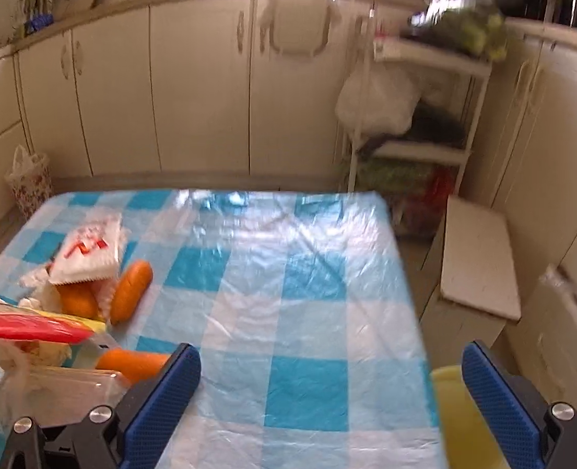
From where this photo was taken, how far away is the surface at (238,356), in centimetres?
~22.4 centimetres.
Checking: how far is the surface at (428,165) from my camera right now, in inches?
~34.8 inches.
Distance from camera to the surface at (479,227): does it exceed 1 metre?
No.
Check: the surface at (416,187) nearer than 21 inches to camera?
No.
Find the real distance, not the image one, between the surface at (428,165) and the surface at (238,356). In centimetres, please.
~85.5 centimetres.
